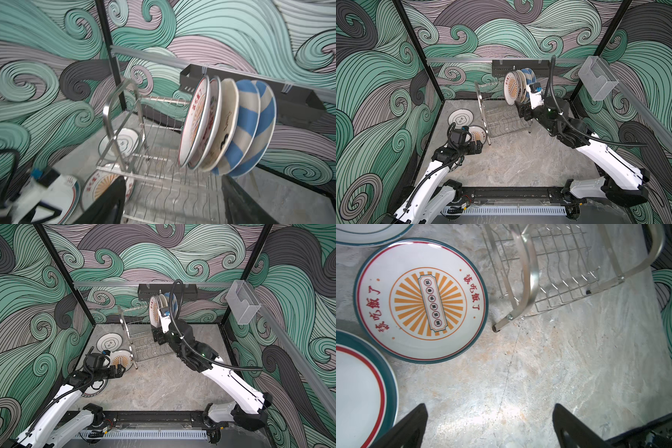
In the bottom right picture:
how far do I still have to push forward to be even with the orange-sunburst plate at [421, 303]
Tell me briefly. Around 0.17 m to go.
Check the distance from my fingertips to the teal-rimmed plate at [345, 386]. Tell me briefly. It's 0.22 m.
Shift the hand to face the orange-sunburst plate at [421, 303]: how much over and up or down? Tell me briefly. You'd go 0.12 m left and 0.03 m up.
